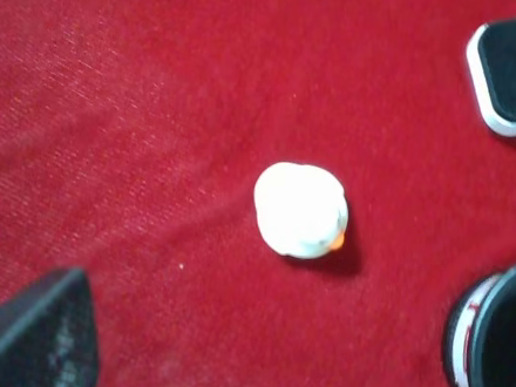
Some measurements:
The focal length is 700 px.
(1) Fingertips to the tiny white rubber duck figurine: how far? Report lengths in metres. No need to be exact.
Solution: The fingertips are 0.23 m from the tiny white rubber duck figurine.
